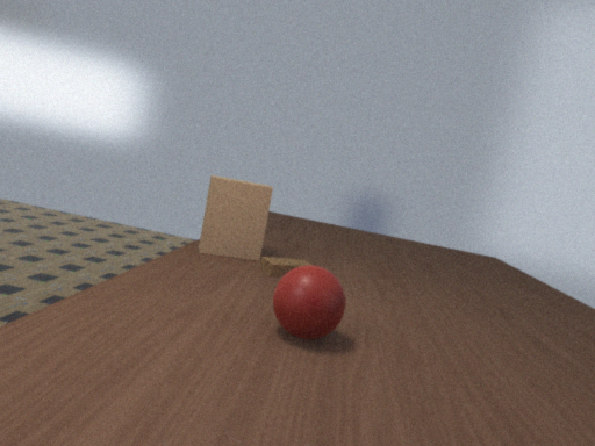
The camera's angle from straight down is 83 degrees.
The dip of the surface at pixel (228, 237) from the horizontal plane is 90 degrees.
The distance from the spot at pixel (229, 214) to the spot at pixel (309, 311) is 34.0 cm.
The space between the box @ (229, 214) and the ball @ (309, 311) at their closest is 26.6 cm.
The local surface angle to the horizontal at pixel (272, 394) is 0 degrees.
